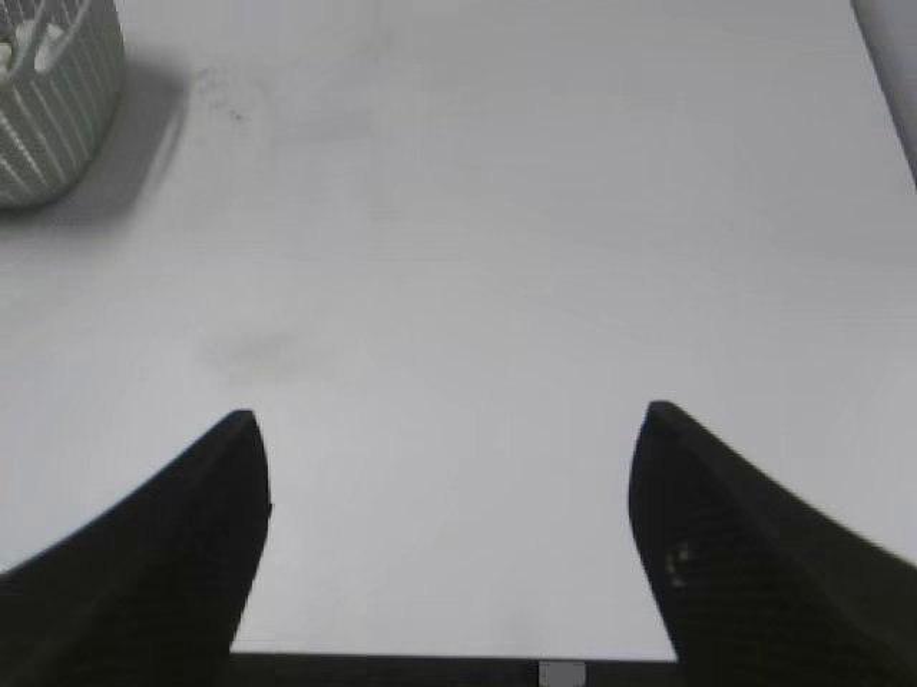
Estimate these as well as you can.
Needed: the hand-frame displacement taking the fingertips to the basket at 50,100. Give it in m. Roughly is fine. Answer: Go 0.21 m left, 0.02 m up and 0.29 m forward.
